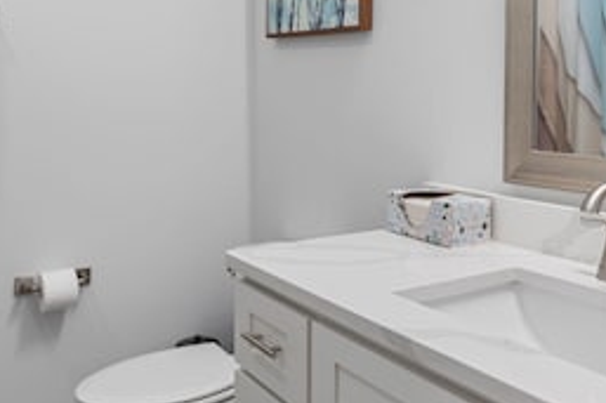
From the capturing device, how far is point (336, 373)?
1.06 meters

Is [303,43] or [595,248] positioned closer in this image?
[595,248]

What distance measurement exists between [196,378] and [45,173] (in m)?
0.76

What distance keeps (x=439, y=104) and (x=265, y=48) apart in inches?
34.1

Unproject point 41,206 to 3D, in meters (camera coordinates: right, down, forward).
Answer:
(-0.77, 0.00, 2.08)

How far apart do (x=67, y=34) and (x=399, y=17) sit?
1.03 m

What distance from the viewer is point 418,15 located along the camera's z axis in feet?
5.25

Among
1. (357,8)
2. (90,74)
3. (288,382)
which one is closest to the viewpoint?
(288,382)

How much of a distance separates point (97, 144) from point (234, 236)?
57 centimetres

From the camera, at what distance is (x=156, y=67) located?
219cm

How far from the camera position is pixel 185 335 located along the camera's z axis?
237 cm

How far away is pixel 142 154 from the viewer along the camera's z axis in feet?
7.24

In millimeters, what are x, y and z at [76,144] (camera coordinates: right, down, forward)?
(-683, -183, 2102)

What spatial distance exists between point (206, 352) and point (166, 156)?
635mm

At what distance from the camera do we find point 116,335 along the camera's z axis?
7.37 ft

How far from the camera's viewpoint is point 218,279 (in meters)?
2.40

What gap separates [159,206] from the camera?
2.26 m

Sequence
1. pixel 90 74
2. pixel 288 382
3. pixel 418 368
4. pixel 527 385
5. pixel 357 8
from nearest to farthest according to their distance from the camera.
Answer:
pixel 527 385
pixel 418 368
pixel 288 382
pixel 357 8
pixel 90 74

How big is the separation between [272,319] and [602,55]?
0.77m

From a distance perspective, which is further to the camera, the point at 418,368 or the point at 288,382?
the point at 288,382

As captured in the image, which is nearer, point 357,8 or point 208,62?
point 357,8

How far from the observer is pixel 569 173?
1.27 metres

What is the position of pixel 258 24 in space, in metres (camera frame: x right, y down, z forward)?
(-0.15, -0.62, 2.30)
